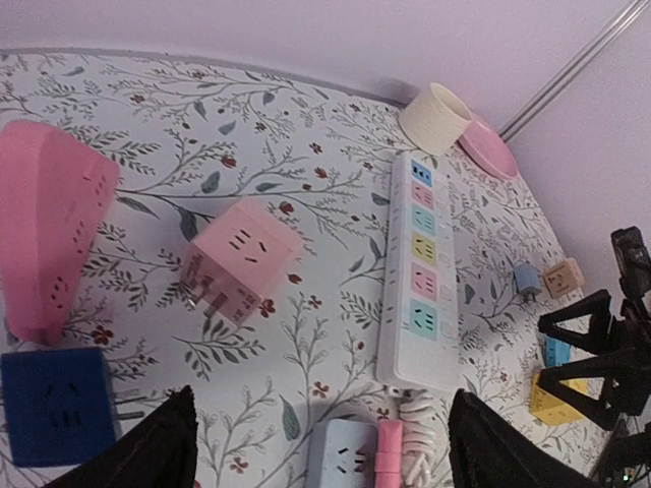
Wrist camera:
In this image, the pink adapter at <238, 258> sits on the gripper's left.
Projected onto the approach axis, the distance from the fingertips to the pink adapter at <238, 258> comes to 0.124 metres.
